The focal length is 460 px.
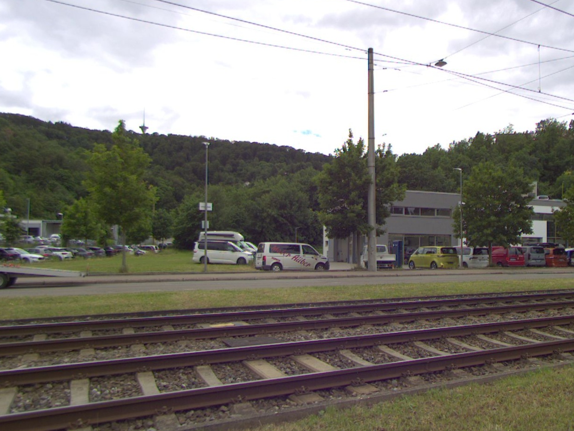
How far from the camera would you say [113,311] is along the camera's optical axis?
891 cm

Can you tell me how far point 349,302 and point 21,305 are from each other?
6.52m

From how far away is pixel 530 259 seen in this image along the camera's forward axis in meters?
36.1

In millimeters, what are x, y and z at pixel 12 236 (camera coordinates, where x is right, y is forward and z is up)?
(-32866, 58131, -2553)

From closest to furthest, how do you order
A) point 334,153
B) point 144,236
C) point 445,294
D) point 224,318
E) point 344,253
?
point 224,318 < point 445,294 < point 334,153 < point 344,253 < point 144,236

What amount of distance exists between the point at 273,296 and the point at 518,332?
5481 mm

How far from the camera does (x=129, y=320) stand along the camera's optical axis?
8248mm

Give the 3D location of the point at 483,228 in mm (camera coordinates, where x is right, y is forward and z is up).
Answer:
(13460, 30295, -825)

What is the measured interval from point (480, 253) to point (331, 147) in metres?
15.9

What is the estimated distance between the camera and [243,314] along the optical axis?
9.09 m

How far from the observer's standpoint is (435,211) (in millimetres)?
51065

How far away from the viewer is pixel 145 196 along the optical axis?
2394cm

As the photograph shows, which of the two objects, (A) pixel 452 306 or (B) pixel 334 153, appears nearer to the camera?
(A) pixel 452 306

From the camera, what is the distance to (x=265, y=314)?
9267 millimetres

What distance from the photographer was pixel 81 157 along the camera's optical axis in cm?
2356

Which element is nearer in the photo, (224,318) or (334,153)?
(224,318)

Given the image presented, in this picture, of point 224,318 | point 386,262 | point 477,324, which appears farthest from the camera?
point 386,262

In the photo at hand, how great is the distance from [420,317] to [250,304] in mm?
3599

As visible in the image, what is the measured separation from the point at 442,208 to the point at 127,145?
118 ft

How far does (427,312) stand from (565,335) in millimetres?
2563

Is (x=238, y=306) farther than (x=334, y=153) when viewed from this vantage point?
No

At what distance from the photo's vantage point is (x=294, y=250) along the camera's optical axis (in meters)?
29.2

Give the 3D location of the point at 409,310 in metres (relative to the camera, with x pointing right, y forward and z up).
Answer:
(2.83, 10.30, -2.11)
